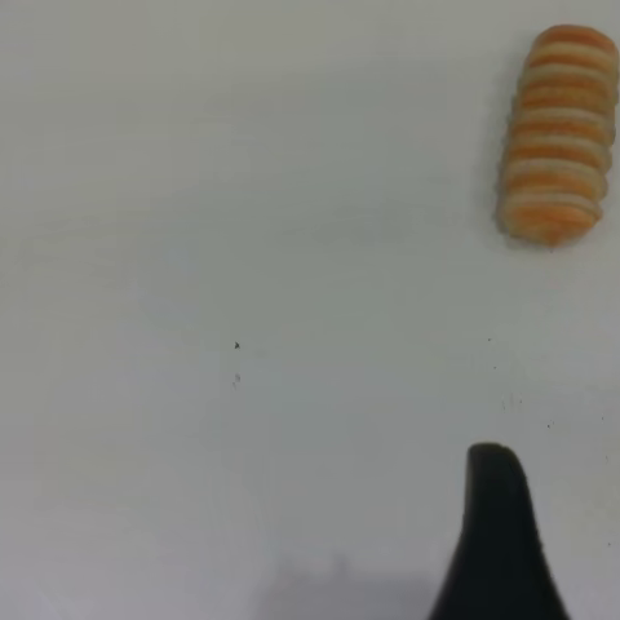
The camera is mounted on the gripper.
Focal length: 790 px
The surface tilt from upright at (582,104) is 80 degrees.
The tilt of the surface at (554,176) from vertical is 80 degrees.
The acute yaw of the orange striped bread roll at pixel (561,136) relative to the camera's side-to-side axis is 77 degrees.
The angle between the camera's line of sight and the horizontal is 70 degrees.
